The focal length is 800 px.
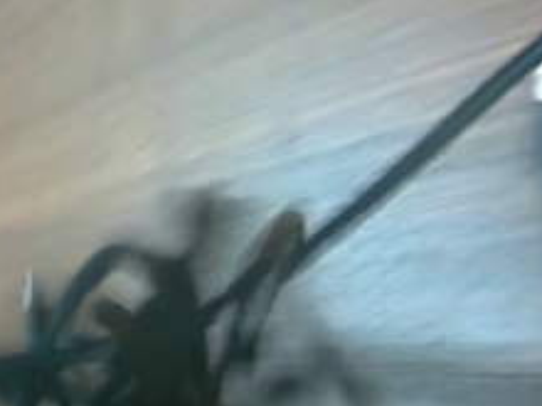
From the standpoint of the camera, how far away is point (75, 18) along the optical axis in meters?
0.356

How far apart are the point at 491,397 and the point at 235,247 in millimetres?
95

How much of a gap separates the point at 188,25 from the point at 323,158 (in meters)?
0.089

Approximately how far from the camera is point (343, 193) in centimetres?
23.6

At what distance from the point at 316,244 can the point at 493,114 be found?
2.45 inches

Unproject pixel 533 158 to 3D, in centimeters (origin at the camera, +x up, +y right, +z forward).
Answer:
(1.1, 5.9, 19.9)

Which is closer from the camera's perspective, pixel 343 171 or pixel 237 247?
pixel 343 171

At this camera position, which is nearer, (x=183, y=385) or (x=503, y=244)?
(x=503, y=244)

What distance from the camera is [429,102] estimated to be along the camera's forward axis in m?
0.221

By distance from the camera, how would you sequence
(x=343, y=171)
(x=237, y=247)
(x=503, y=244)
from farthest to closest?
(x=237, y=247) → (x=343, y=171) → (x=503, y=244)

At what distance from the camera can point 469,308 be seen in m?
0.205

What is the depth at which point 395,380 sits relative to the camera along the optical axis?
216mm

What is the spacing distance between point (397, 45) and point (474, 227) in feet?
0.186

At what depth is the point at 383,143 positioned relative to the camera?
229 mm

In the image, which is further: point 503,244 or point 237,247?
point 237,247

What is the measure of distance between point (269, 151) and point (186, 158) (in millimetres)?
41

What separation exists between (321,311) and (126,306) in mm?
89

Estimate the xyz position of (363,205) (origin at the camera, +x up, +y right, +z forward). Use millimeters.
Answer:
(-1, 24, 230)

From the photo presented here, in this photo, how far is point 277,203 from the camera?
0.253m

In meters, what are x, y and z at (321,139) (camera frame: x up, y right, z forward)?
(0.019, 0.014, 0.245)

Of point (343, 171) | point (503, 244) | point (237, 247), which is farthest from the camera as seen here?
point (237, 247)

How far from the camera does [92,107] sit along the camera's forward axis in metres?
0.335

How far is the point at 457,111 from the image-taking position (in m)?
0.215
